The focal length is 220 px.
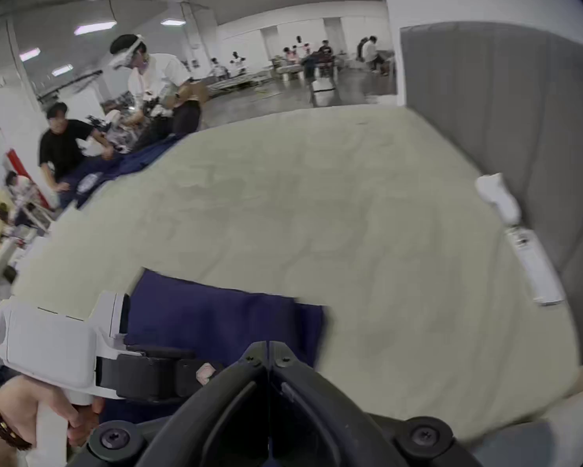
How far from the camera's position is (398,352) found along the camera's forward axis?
0.702ft

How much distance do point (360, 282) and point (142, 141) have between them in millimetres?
1614

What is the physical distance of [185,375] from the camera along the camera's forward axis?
0.501 ft

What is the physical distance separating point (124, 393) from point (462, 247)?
0.452 metres

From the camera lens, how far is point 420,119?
2.327ft

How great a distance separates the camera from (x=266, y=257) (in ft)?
1.148

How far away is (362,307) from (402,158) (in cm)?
41.7

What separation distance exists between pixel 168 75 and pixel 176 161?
878 mm

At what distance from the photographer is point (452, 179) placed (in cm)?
41.9

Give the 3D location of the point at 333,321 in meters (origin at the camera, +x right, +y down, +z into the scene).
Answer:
(0.052, 0.107, 0.257)

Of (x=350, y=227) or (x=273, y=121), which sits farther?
(x=273, y=121)

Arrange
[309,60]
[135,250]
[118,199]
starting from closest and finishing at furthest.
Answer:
[135,250]
[118,199]
[309,60]

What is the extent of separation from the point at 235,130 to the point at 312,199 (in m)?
0.661

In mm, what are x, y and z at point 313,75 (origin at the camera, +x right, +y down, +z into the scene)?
(340, -2119, 2552)

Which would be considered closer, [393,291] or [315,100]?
[393,291]

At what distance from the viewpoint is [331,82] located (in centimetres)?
256.0

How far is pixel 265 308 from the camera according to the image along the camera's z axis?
0.892 ft

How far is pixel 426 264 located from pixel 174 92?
5.376ft

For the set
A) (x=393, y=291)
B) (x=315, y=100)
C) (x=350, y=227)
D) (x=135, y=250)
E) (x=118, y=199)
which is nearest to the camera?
(x=393, y=291)

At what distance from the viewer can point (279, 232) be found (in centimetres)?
38.5

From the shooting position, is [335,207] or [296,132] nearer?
[335,207]

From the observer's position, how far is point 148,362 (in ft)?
0.437

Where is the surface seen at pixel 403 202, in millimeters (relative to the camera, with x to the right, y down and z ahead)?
(210, -60, 388)
